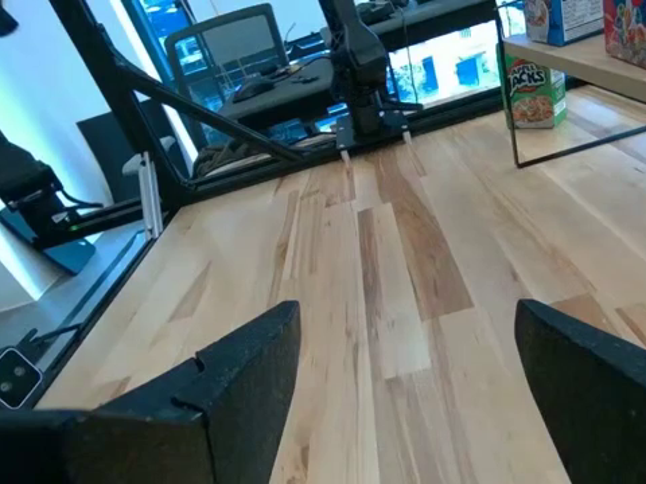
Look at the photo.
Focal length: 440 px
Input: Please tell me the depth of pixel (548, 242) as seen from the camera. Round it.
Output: roughly 14 in
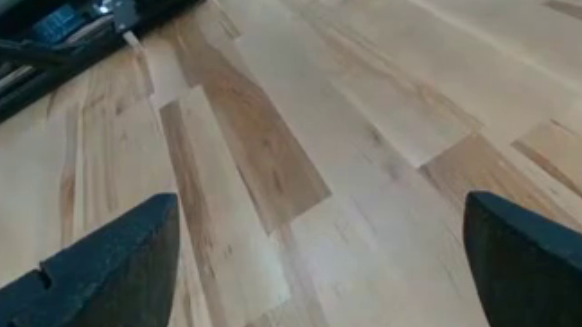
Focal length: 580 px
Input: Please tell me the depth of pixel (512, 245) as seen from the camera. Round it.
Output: roughly 3 in
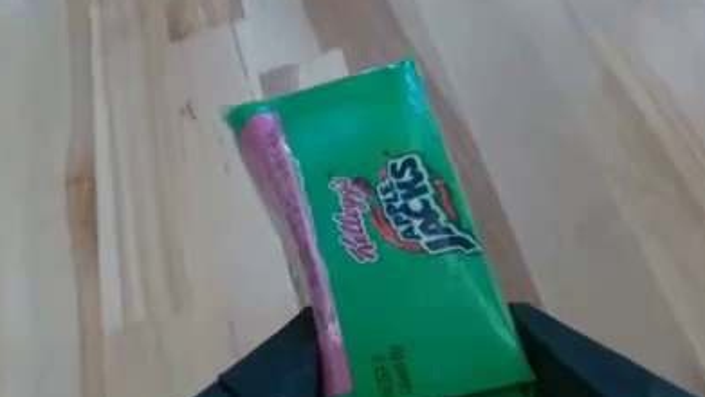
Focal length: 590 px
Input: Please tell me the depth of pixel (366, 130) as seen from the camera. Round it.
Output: roughly 4 in
